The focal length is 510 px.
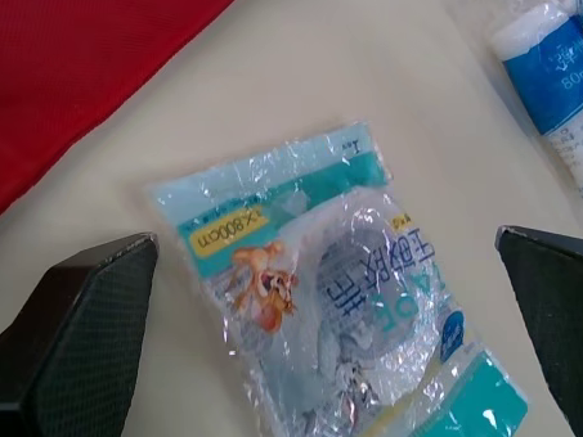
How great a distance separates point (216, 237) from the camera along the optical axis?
0.344 feet

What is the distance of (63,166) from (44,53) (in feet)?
0.071

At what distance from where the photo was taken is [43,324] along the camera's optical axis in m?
0.065

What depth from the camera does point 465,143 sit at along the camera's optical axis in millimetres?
183

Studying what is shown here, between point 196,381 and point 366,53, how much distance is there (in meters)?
0.114

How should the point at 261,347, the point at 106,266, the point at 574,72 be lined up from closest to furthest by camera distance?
the point at 106,266 → the point at 261,347 → the point at 574,72

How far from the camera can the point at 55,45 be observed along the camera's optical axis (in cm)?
9.4

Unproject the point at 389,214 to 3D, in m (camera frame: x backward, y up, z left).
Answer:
(-0.132, 0.001, -0.025)

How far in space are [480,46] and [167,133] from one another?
0.515ft

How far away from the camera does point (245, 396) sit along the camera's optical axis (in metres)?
0.105

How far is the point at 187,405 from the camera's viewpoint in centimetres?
9.6

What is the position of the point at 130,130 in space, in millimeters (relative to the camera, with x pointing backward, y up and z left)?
(-104, 18, 34)

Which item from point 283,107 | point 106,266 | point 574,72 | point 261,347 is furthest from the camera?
point 574,72

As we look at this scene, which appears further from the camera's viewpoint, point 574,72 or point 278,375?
point 574,72

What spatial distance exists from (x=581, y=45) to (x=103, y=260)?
208mm

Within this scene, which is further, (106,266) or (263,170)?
(263,170)

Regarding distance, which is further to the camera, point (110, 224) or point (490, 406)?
point (490, 406)

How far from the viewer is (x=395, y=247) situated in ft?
0.431

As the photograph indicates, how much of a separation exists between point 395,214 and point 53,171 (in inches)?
3.26

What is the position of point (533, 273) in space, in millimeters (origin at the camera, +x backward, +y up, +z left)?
(-89, -10, -42)

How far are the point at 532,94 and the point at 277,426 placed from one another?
0.175 metres

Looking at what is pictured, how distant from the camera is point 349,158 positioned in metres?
0.138

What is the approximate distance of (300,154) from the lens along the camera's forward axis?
0.421 feet
